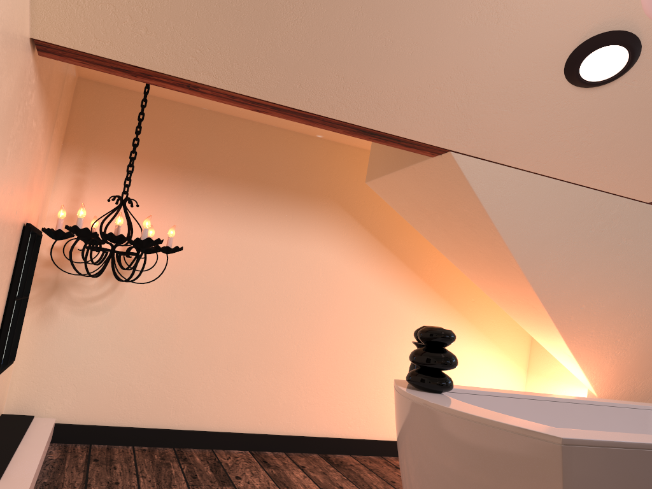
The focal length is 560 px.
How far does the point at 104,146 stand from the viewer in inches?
120

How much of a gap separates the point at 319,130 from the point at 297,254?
75 centimetres

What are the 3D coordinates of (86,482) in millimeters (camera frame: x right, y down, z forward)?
(-1026, 926, 2420)

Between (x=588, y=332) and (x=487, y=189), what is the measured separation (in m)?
1.25

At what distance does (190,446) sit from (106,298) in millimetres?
945

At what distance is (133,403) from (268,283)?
39.1 inches

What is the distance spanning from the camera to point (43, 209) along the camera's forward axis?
2.78m

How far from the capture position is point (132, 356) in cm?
306

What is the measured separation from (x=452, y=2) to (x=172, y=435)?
2.55 m

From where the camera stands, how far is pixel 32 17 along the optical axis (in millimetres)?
1672

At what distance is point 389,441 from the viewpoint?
360 cm

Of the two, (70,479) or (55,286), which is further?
(55,286)

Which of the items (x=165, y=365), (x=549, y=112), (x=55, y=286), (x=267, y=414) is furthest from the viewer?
(x=267, y=414)

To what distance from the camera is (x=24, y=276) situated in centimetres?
248

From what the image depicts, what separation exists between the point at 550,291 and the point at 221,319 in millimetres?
1781

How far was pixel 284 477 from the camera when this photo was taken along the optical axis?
2.89 m

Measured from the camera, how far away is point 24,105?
6.07 feet

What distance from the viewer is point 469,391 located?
6.59 ft

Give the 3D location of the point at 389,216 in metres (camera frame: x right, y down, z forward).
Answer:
(0.41, -0.33, 3.64)

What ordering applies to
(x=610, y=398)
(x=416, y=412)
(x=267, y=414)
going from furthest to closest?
(x=610, y=398), (x=267, y=414), (x=416, y=412)

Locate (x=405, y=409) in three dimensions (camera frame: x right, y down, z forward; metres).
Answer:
(0.24, 0.43, 1.71)

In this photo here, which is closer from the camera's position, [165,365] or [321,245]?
[165,365]
